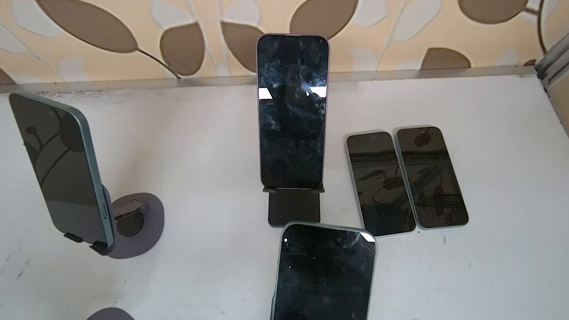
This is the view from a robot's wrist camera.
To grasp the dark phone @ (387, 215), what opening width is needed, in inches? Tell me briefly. For the dark phone @ (387, 215), the width is 2.8 inches.
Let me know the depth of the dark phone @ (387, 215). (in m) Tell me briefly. The depth of the dark phone @ (387, 215) is 0.355 meters.
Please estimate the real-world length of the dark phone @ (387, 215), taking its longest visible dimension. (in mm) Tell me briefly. The actual length of the dark phone @ (387, 215) is close to 145 millimeters.
